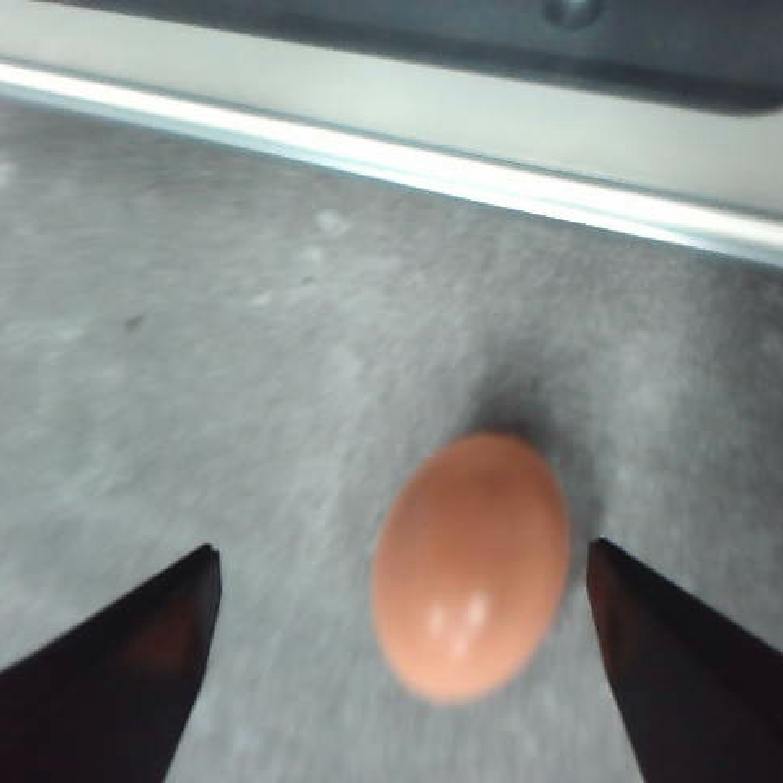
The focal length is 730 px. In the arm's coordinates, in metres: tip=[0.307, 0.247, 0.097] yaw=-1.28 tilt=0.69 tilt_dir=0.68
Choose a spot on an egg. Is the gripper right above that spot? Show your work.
Egg: pixel (475, 539)
Going straight down, the gripper lands at: (453, 570)
Offset right in the image ~ 0.004 m
Offset up in the image ~ 0.007 m
Image right, in the arm's axes = (cos(yaw), sin(yaw)) = (cos(-1.28), sin(-1.28)) = (0.287, -0.958)
Image up, in the arm's axes = (-sin(yaw), cos(yaw)) = (0.958, 0.287)
Move = offset right * image right + offset up * image up = 0.004 * (0.287, -0.958) + 0.007 * (0.958, 0.287) = (0.008, -0.002) m
Goal = tip + move = (0.307, 0.247) + (0.008, -0.002) = (0.315, 0.245) m
Length of the move = sqrt(0.008**2 + (-0.002)**2) = 0.008 m
Lined up (within 0.02 m)? 0.008 < 0.02, so yes
